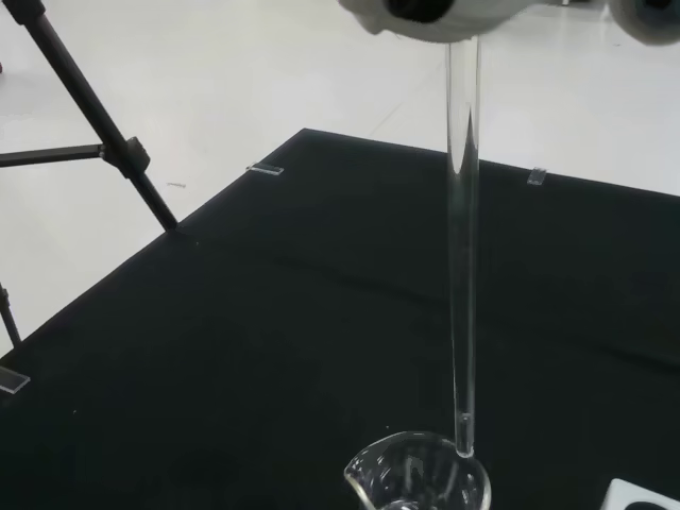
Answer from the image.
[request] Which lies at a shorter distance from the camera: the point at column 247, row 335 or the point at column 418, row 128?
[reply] The point at column 247, row 335
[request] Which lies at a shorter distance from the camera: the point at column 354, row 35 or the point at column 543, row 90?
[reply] The point at column 543, row 90
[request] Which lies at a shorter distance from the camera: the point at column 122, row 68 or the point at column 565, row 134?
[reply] The point at column 565, row 134
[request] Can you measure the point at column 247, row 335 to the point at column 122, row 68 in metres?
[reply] 3.34 m
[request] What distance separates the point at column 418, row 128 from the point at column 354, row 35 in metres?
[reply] 1.58 m
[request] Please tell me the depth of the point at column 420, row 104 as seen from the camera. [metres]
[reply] 3.17 m
